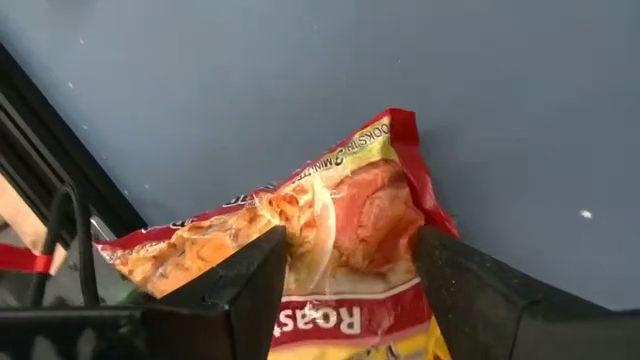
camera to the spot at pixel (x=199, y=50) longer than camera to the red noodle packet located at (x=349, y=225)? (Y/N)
Y
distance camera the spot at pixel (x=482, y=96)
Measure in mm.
104 millimeters
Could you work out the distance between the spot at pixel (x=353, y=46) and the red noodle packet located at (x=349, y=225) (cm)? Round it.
6 centimeters
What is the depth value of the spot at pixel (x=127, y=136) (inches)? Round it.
7 inches
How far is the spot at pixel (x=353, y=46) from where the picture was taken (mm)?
114 millimeters
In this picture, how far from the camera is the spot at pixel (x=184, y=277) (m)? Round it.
0.12 meters
